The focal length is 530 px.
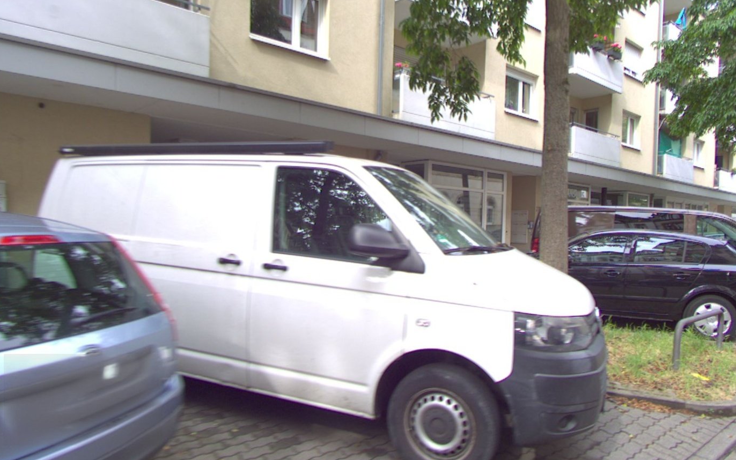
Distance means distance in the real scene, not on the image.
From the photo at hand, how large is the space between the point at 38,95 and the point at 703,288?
9743mm

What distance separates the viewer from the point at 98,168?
4.42m

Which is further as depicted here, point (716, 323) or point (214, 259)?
point (716, 323)

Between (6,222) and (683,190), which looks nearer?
(6,222)

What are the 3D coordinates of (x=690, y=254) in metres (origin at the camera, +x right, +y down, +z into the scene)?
(4.79, 0.36, 8.12)

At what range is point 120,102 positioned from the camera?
26.5 ft

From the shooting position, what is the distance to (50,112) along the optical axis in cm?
786

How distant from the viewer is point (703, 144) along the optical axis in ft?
94.8

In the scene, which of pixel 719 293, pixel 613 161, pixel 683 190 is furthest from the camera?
pixel 683 190

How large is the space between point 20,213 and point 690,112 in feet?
62.7

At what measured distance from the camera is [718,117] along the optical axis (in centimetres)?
1688

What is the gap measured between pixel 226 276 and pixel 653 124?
957 inches

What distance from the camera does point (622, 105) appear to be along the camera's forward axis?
70.3 ft

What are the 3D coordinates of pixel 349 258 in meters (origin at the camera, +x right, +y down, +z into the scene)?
(-0.12, 0.17, 3.36)

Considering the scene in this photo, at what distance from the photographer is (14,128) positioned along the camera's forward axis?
7.57 m

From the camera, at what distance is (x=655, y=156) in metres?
23.9

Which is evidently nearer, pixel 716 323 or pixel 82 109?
pixel 716 323

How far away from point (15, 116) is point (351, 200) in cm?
580

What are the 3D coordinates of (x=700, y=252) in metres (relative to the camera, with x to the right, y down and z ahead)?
(4.75, 0.32, 7.83)

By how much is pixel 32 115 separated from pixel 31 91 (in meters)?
0.40

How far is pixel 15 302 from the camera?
7.84 ft

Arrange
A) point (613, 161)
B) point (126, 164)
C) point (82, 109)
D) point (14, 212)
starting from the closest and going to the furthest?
point (14, 212)
point (126, 164)
point (82, 109)
point (613, 161)

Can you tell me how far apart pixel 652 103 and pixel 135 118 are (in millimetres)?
22030
